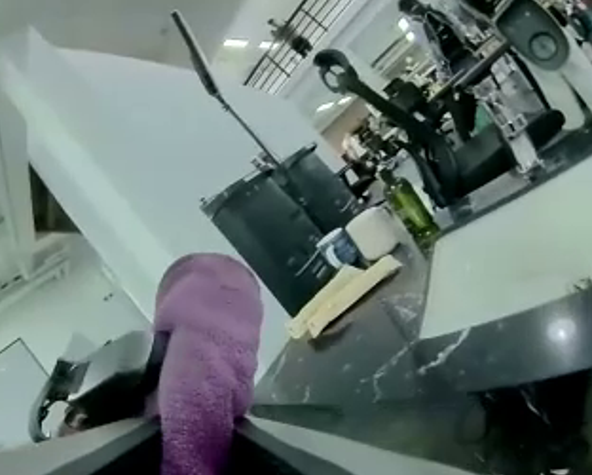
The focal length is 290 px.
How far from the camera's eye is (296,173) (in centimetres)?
208.5

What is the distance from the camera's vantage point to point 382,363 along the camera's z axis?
1.127 feet

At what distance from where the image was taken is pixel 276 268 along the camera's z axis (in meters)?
1.368

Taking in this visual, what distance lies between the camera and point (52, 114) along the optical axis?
77.5 centimetres

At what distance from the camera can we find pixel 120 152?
0.893 m

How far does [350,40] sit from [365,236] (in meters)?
5.773

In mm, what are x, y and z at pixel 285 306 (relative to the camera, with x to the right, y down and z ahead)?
(-40, 314, 1311)

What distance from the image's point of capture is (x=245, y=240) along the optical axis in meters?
1.349

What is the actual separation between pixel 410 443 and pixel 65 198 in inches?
83.42

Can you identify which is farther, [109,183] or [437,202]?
[437,202]

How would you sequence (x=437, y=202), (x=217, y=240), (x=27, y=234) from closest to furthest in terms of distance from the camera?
(x=217, y=240) → (x=437, y=202) → (x=27, y=234)

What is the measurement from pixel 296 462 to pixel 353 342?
0.379m

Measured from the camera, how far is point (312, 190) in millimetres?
2087

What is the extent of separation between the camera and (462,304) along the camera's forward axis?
35.3cm

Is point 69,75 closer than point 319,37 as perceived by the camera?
Yes

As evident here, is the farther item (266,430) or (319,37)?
(319,37)

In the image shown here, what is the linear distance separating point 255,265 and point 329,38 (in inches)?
216.73

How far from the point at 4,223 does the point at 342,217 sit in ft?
10.397

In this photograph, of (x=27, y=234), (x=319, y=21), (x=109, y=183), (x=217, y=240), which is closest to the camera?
(x=109, y=183)

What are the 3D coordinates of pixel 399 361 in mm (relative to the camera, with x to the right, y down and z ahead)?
(128, 140, 330)

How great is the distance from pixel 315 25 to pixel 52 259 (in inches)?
239.14

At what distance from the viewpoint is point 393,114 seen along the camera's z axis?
1057mm

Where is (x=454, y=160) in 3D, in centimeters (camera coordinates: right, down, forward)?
(56.1, -27.2, 102.4)
